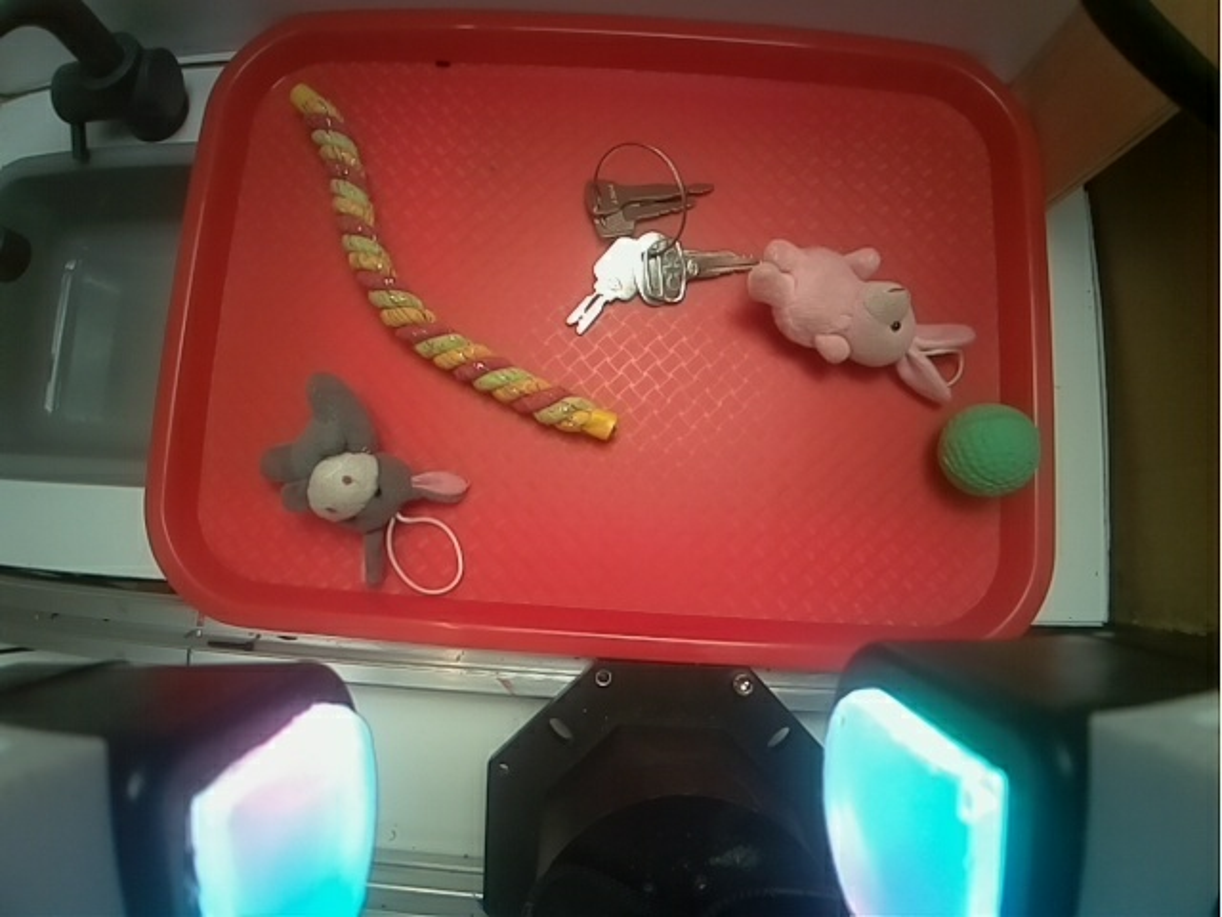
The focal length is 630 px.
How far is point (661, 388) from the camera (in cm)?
29.5
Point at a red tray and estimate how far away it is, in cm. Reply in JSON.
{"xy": [764, 554], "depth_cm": 28.7}
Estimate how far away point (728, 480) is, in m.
0.290
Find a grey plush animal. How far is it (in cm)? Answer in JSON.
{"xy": [344, 470], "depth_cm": 25.7}
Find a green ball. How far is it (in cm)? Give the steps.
Pixel: (990, 449)
Edge pixels: (938, 450), (1039, 450)
Size in the image = 1039 - 938 = 101 px
Physical size ≈ 4.2 cm
Depth = focal length × physical size / size in the image = 630 × 4.2 / 101 = 26.2 cm
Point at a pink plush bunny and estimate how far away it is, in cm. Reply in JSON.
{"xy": [841, 316], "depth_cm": 27.1}
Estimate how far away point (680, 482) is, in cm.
29.1
